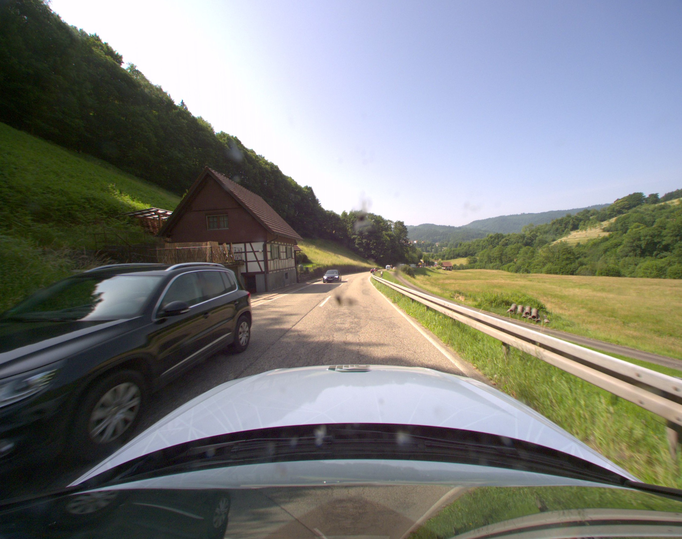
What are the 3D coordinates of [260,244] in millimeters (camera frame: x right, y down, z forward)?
(-5896, -1571, 17587)

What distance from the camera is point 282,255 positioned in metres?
21.2

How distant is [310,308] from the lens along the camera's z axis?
9772 millimetres

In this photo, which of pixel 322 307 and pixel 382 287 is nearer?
pixel 322 307

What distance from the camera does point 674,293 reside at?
58562 mm

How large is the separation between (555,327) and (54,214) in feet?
152

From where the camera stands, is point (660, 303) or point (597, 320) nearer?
point (597, 320)

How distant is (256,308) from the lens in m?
5.53

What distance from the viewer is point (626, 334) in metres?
32.2

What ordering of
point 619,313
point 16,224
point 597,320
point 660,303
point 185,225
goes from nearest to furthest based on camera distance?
point 16,224 → point 185,225 → point 597,320 → point 619,313 → point 660,303

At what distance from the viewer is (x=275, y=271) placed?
62.9 feet

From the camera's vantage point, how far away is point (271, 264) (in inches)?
725

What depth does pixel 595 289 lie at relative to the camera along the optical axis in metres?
72.2

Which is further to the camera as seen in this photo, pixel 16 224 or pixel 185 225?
pixel 185 225

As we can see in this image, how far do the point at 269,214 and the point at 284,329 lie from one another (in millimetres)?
16787

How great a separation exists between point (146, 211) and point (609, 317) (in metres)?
63.3

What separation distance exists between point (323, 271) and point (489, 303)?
28393 mm

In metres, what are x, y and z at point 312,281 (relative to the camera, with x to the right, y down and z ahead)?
(-4.03, 1.61, 30.85)

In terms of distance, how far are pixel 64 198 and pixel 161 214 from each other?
486 centimetres

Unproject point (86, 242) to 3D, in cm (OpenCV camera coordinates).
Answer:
(-1394, -137, 1375)

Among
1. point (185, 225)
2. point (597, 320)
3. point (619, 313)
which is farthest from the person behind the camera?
point (619, 313)

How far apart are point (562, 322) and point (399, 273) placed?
4634cm

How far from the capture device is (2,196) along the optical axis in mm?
11786
